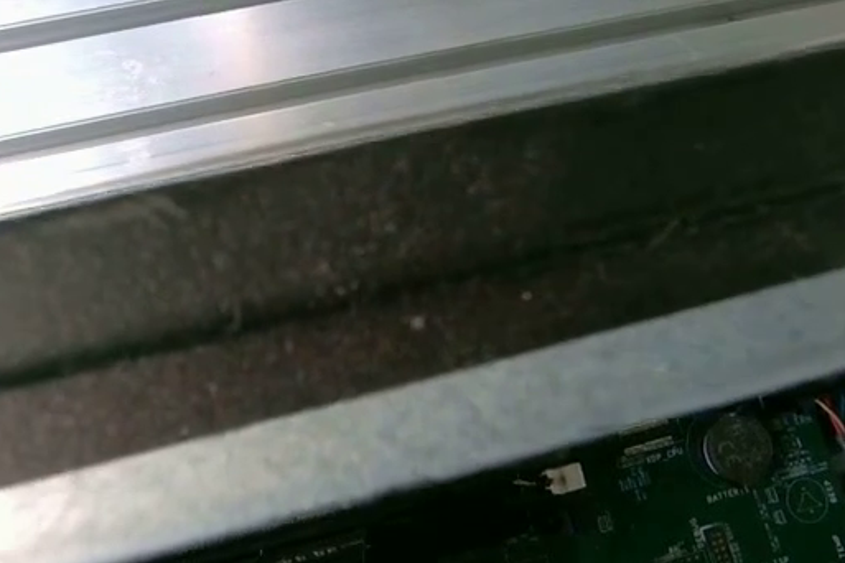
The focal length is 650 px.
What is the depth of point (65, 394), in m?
0.03
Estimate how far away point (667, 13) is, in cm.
23.4
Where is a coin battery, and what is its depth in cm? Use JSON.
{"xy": [737, 446], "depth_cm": 18.1}
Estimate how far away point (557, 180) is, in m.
0.04
